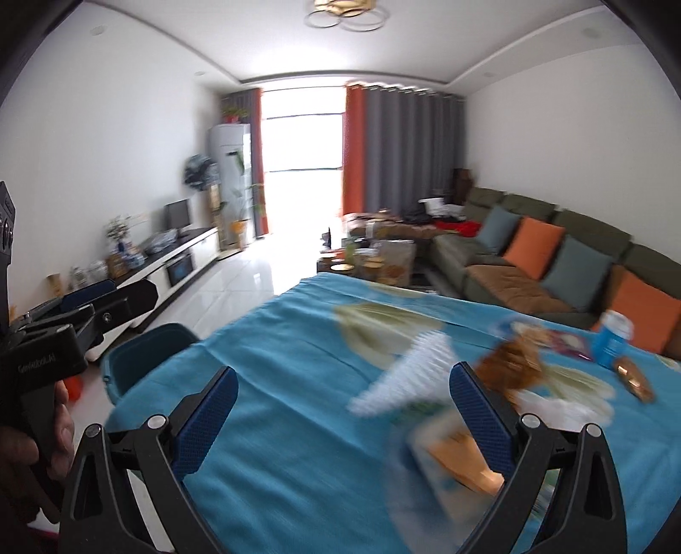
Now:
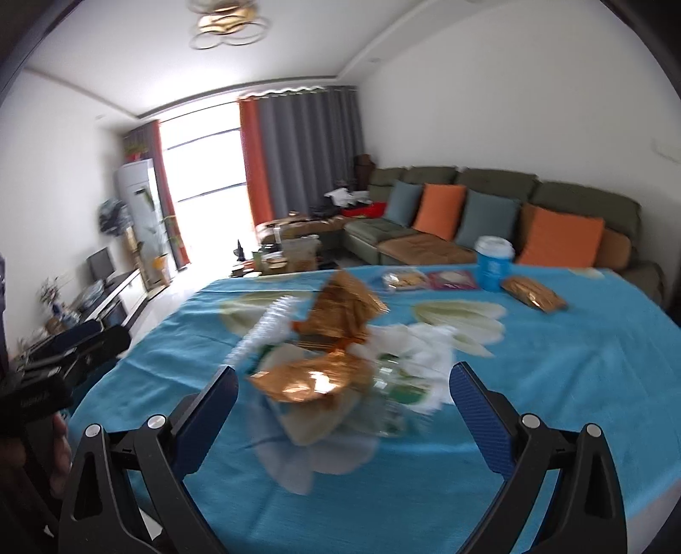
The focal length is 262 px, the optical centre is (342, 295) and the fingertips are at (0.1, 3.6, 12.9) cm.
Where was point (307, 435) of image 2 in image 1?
[465, 513]
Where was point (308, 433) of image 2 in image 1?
[467, 511]
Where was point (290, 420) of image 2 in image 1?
[452, 497]
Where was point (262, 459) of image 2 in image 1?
[401, 529]
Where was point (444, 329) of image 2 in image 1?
[581, 407]
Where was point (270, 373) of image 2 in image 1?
[450, 447]
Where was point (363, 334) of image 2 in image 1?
[511, 397]
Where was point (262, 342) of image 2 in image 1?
[427, 395]
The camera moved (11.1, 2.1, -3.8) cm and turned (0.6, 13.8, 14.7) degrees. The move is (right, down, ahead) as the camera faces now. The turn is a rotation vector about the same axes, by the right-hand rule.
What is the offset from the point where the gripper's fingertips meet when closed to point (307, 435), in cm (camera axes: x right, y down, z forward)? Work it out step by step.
In image 1: (465, 513)
Lens distortion: too large to triangulate
Depth by eye ≈ 16.8 cm
Right of the camera ≈ -2.5 cm
Down from the camera ≈ 10.0 cm
Offset = (right, down, depth) - fingertips = (-2.5, 10.0, 16.8) - (0.1, 3.6, 12.9) = (-2.6, 6.4, 3.9) cm
If I closed now, would that point be between the fingertips? no
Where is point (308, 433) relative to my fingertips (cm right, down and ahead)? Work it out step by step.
In image 1: (467, 511)
Lens distortion: too large to triangulate
Depth by eye ≈ 16.8 cm
Right of the camera ≈ -2.4 cm
Down from the camera ≈ 9.8 cm
Offset = (right, down, depth) - fingertips = (-2.4, 9.8, 16.8) - (0.1, 3.6, 12.9) = (-2.5, 6.2, 3.9) cm
If I closed now, would that point be between the fingertips? no
